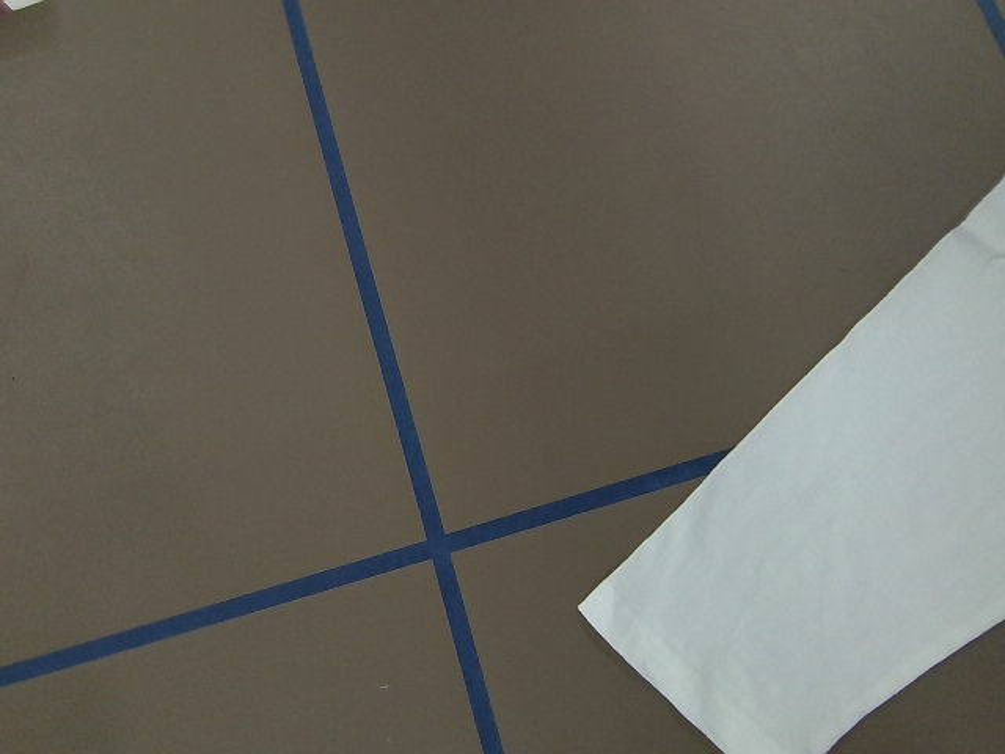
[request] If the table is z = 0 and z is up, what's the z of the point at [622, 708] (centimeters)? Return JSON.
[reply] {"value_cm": 0.0}
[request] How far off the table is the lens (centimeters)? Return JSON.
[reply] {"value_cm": 39.2}
